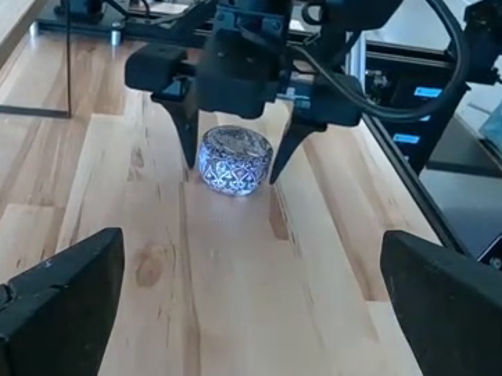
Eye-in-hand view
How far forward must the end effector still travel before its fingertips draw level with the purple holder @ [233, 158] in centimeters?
25.7cm
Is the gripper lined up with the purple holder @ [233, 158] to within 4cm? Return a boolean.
false
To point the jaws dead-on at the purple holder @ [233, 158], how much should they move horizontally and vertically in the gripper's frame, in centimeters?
0.5cm to the right / 5.4cm down
